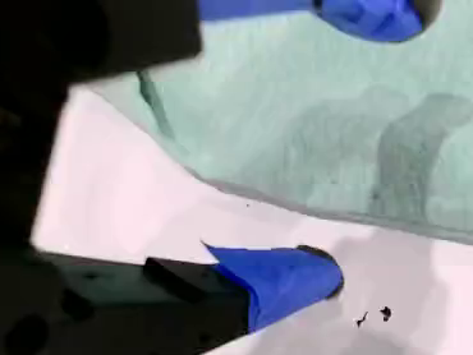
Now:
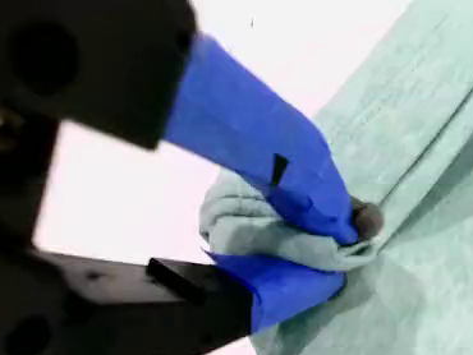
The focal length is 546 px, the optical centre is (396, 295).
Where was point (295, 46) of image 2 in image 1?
out of view
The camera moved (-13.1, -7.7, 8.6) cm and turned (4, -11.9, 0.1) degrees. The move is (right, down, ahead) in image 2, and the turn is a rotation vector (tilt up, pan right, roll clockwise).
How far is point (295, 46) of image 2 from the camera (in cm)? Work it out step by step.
In image 1: out of view, so can't triangulate
Depth by eye ≈ 28.6 cm
